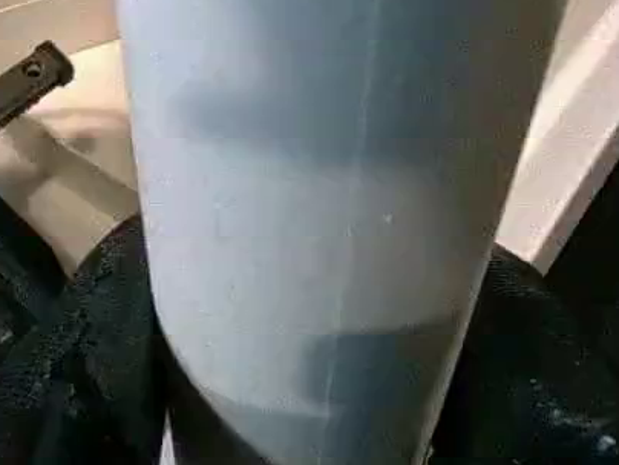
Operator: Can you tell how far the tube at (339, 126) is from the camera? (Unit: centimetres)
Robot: 4.7
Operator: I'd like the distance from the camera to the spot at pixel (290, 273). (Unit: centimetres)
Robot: 5.5
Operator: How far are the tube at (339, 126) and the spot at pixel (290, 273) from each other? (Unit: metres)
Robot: 0.015
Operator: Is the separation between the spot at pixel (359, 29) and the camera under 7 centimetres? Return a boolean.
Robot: true
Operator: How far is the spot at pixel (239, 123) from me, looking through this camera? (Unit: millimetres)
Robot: 48
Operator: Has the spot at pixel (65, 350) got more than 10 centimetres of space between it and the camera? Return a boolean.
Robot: false
